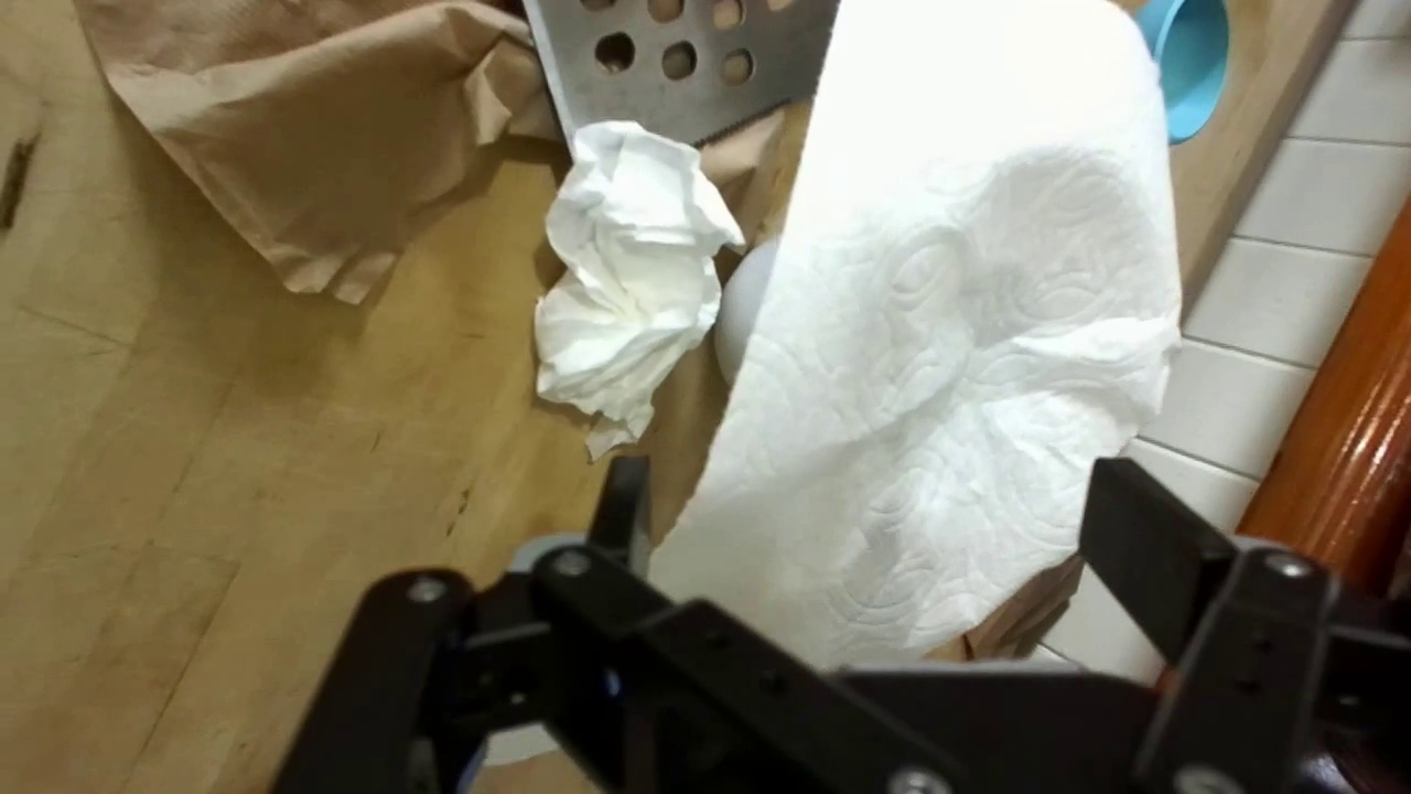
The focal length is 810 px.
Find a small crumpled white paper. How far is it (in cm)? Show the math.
Pixel: (633, 275)
Edge pixels: (584, 412), (674, 141)
Size in the image = √((674 - 584)² + (412 - 141)²) = 286 px
Physical size ≈ 8.8 cm
Depth = focal length × physical size / size in the image = 810 × 8.8 / 286 = 24.9 cm
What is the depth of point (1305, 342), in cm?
53.7
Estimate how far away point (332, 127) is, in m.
0.197
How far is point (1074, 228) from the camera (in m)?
0.238
